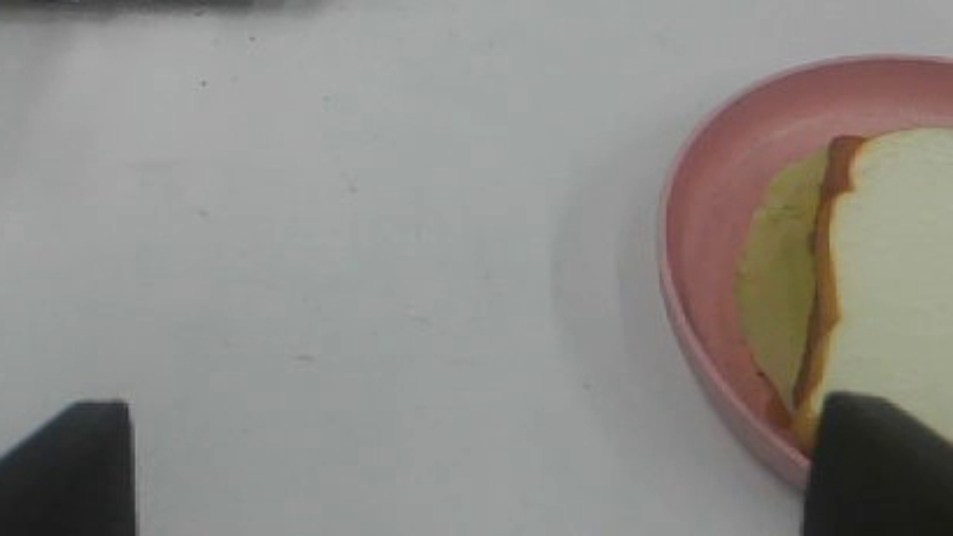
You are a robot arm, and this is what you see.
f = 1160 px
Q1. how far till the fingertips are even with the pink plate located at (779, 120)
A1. 343 mm

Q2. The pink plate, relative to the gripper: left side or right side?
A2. right

